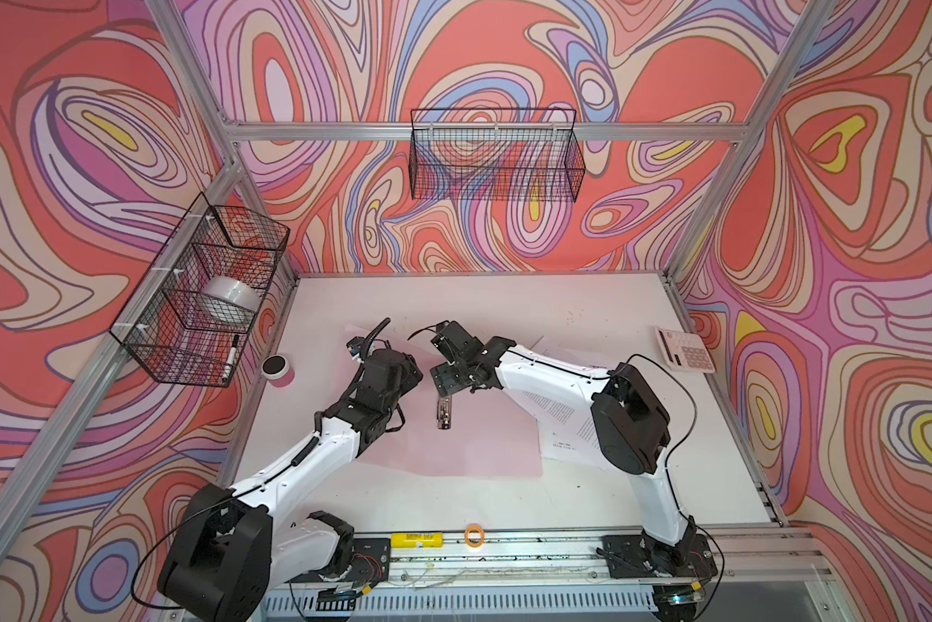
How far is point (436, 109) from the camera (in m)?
0.912
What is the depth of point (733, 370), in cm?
99.8
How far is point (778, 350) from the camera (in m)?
0.845
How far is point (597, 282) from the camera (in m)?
1.263
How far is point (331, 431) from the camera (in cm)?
56.7
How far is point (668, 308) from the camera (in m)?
1.169
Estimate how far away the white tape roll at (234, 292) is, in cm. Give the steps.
True size: about 11.6 cm
Edge pixels: (205, 283), (262, 302)
Size in pixels = sqrt((262 - 205)^2 + (302 - 283)^2) = 60 px
Focal length: about 400 px
Depth = focal length * true size / size in pixels = 400 * 11.6 / 60 = 77.3 cm
